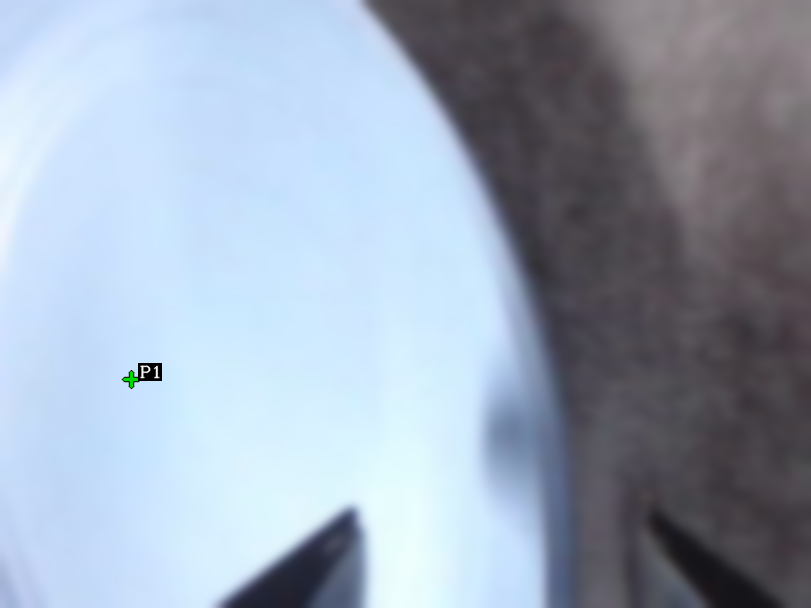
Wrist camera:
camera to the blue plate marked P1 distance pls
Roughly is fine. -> It's 199 mm away.
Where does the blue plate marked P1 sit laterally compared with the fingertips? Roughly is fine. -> For the blue plate marked P1: 79 mm left.
